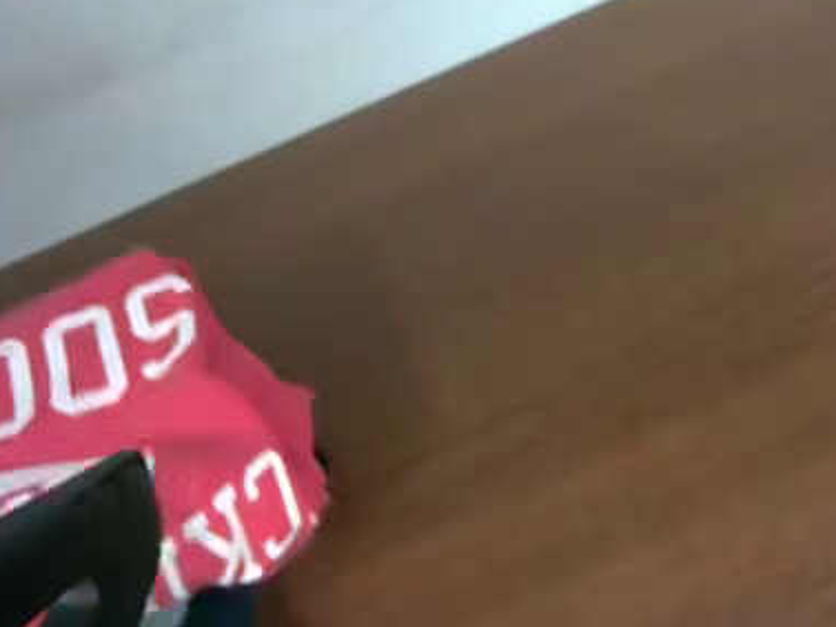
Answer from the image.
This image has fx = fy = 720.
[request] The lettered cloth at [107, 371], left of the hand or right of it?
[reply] Left.
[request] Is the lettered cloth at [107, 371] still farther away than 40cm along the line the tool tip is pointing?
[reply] No.
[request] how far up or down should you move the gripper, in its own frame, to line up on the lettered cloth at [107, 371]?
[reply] Down by 11.6cm.
